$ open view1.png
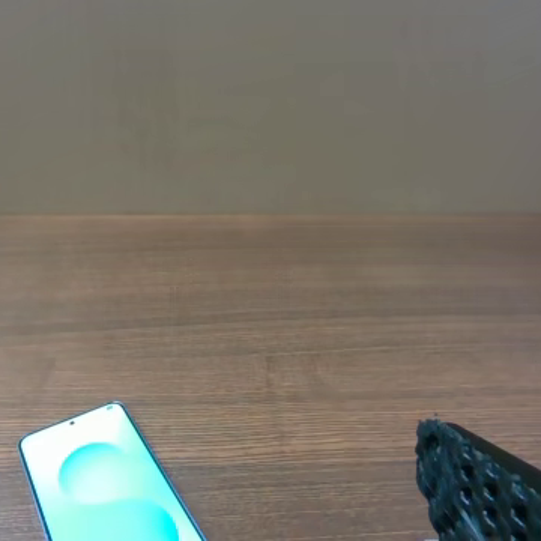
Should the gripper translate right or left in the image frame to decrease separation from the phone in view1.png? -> left
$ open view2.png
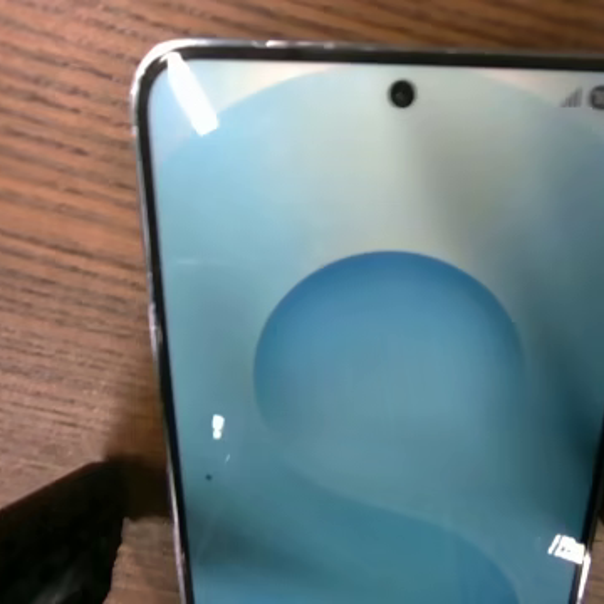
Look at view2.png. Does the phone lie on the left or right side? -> right
